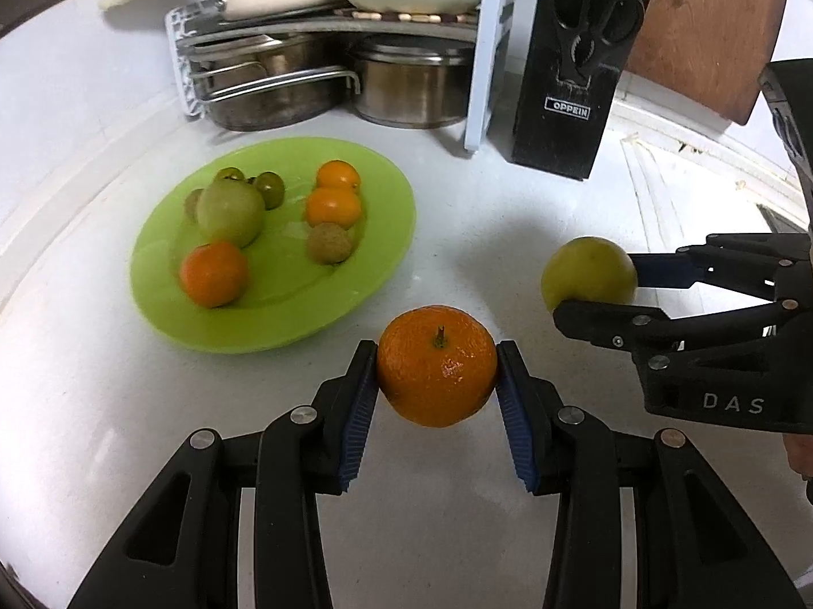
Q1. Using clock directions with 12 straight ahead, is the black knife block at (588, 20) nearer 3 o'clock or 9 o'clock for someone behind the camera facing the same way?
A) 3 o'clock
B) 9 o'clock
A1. A

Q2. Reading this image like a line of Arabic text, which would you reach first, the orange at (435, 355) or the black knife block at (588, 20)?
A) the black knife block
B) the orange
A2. A

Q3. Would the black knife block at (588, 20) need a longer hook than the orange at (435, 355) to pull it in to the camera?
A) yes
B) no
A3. A

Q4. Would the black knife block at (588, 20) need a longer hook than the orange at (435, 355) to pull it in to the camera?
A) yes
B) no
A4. A

